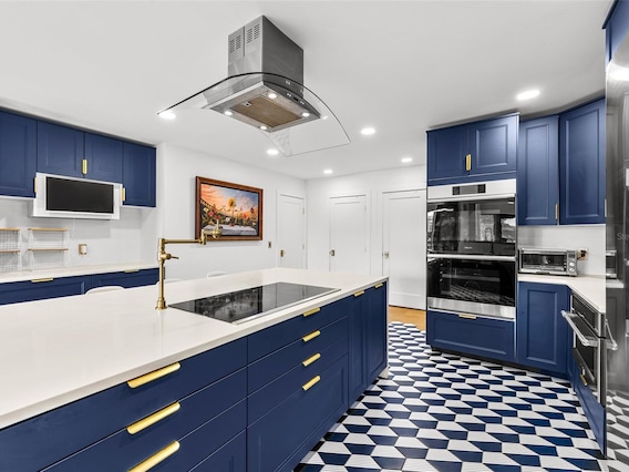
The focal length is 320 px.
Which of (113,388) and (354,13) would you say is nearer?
(113,388)

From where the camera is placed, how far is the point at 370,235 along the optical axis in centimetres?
593

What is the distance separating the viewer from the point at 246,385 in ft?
4.05

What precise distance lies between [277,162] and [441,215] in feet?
9.13

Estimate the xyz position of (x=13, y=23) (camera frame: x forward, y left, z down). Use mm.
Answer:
(1709, 1657, -1168)

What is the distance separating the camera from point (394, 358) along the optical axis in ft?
10.7

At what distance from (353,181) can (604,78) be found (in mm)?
3931

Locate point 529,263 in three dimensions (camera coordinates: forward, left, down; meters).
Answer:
(3.15, -2.05, 0.26)

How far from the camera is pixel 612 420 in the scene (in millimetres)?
1291

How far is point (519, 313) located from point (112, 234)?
4535mm

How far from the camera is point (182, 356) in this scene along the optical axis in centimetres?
98

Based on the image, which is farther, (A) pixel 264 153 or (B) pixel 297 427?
(A) pixel 264 153

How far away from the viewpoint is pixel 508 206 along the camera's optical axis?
294cm

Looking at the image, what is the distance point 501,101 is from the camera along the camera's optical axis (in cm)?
279

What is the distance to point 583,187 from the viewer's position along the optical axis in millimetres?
2881

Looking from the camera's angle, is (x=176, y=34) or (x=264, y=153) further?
(x=264, y=153)

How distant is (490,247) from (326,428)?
7.18 ft

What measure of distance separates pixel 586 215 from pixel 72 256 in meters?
5.17

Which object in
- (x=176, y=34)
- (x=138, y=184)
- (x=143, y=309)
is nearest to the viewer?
(x=143, y=309)

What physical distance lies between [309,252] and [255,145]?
3015 millimetres

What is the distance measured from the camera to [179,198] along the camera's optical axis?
13.7 ft

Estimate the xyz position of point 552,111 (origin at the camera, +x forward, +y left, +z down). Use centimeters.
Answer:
(304, -217, -114)

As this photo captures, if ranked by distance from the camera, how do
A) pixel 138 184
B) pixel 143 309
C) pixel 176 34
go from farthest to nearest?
1. pixel 138 184
2. pixel 176 34
3. pixel 143 309
